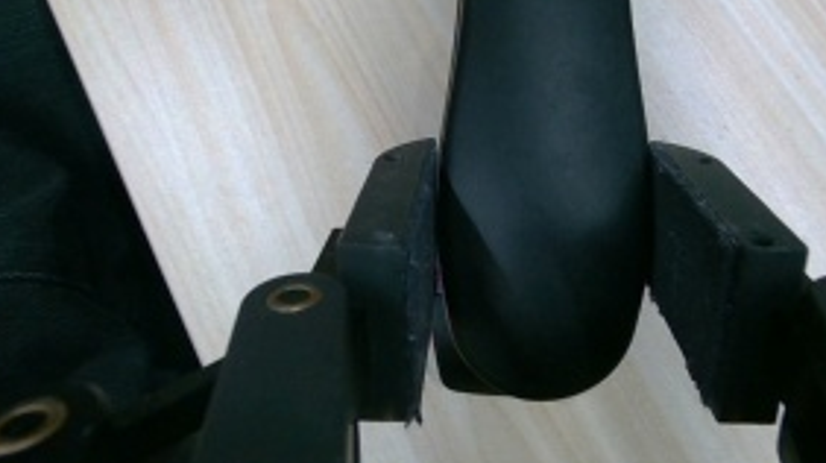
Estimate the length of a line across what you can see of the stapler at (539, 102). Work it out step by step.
Real size ≈ 3.3 cm
Edge pixels: (449, 102), (640, 102)
Size in pixels = 640 - 449 = 191 px
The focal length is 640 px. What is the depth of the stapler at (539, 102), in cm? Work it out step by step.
Distance from the camera = focal length · real size / size in pixels = 640 · 3.3 / 191 = 11.1 cm
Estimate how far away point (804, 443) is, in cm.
6.9
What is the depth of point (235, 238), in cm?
18.9
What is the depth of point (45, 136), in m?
0.223
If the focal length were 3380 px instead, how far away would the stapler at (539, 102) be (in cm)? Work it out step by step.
Distance from the camera = focal length · real size / size in pixels = 3380 · 3.3 / 191 = 58.4 cm
